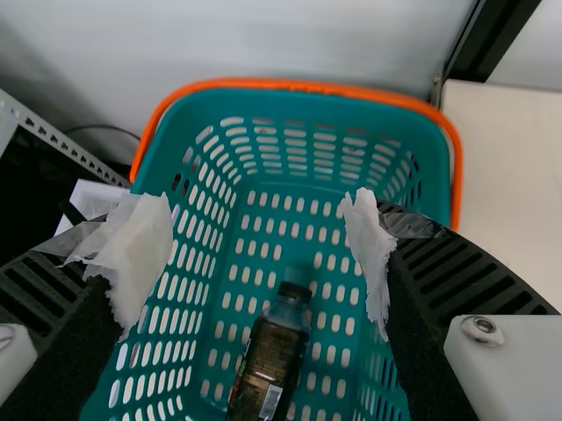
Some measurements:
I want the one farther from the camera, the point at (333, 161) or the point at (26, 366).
point at (333, 161)
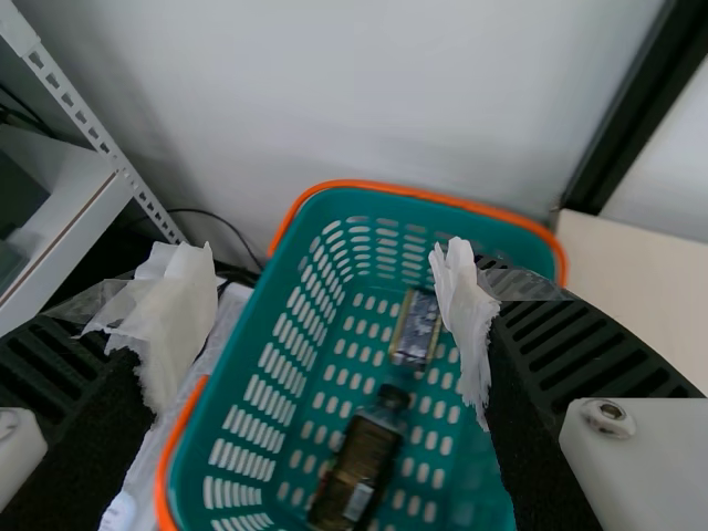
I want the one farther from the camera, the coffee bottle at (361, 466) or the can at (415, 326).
can
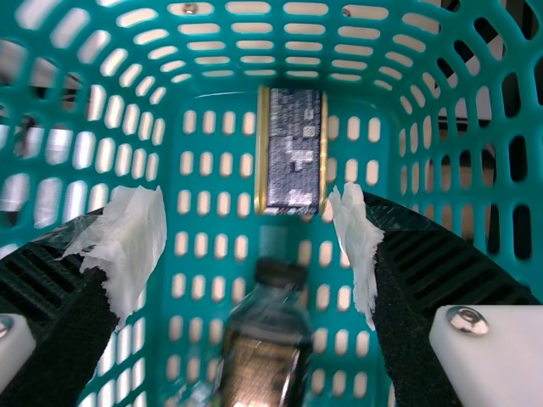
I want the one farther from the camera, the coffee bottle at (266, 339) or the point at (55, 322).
coffee bottle at (266, 339)
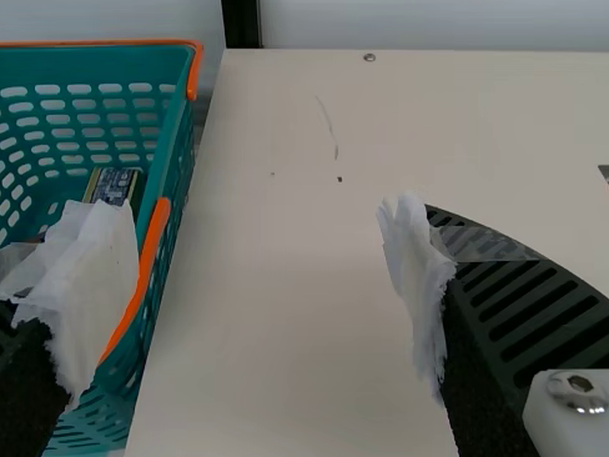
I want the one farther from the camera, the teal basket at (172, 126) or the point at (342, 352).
teal basket at (172, 126)
